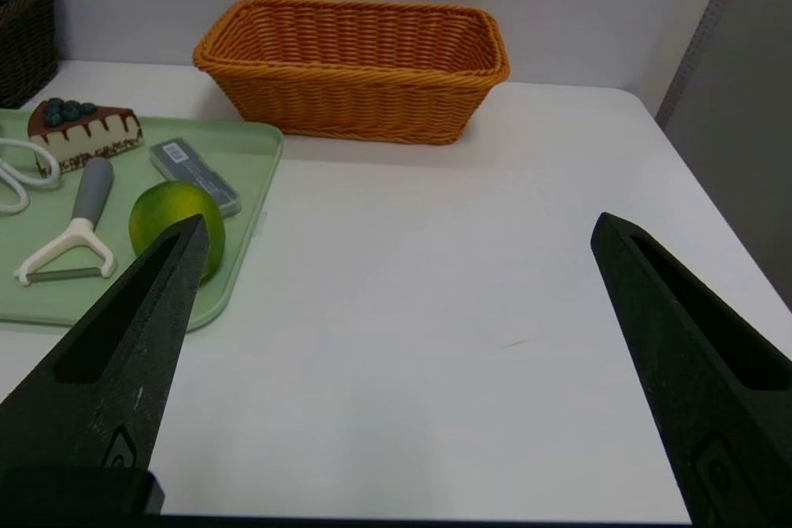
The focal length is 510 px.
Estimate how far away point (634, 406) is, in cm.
30.0
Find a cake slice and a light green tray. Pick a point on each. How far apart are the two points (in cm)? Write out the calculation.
Cake slice: at (83, 130), depth ≈ 45.6 cm
Light green tray: at (238, 146), depth ≈ 50.3 cm
Gap across the image ≈ 13.1 cm
Depth gap = 50.3 - 45.6 = 4.7 cm
Total distance = √(gap across the image² + depth gap²) = √(13.1² + 4.7²) = 13.9 cm
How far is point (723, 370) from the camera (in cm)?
7.3
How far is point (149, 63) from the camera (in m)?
0.654
